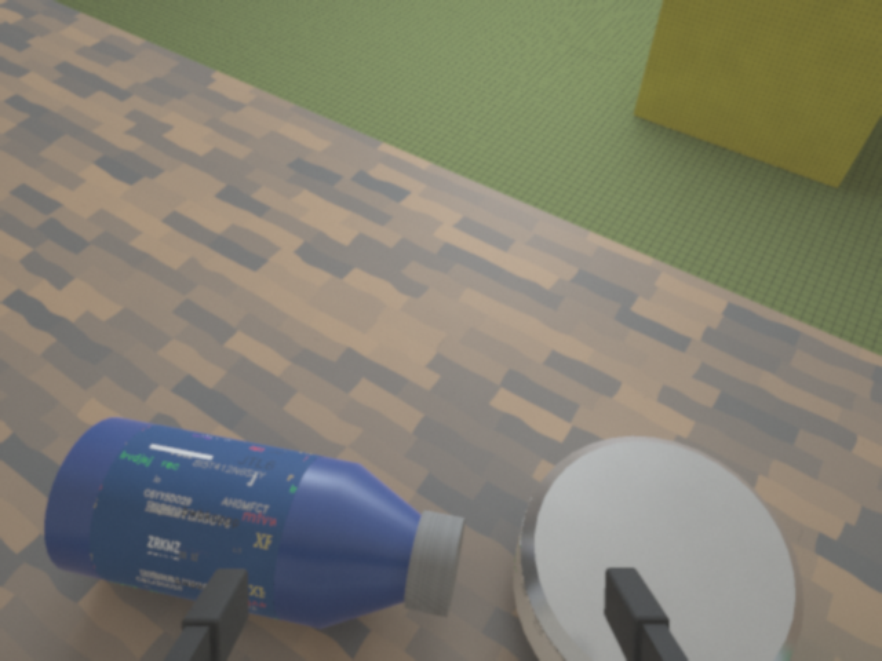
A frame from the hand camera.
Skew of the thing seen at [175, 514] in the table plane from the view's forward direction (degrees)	78
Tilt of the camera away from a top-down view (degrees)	37
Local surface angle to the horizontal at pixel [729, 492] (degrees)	0
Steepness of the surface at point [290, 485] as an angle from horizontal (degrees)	13
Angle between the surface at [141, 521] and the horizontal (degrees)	30
